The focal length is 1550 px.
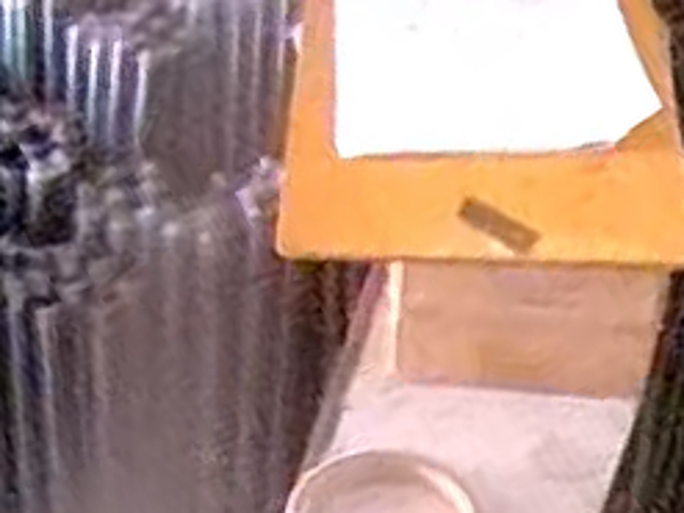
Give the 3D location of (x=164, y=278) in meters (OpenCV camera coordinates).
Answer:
(-0.120, 0.015, 1.053)

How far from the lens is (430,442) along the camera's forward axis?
788 millimetres

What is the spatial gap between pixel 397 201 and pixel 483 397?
11.8cm

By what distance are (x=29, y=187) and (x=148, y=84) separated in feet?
0.362

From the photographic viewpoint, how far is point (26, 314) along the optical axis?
0.987 meters

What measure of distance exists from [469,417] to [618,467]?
7.9 cm

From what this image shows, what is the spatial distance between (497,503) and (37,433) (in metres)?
0.398

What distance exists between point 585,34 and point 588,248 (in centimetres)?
20.1

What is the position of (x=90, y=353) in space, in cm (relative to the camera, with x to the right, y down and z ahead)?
(-16.7, 6.4, 102.1)

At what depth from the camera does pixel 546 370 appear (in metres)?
0.795

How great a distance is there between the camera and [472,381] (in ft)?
2.640

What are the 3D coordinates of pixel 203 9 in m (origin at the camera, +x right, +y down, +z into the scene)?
(-0.096, -0.171, 1.086)

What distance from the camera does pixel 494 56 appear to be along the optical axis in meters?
0.900

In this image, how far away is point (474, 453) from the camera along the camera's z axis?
0.784 meters

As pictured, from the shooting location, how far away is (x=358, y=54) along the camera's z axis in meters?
0.897

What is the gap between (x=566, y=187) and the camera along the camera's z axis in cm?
75.0

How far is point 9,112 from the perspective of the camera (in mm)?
1125

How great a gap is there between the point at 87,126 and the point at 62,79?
1.83 inches
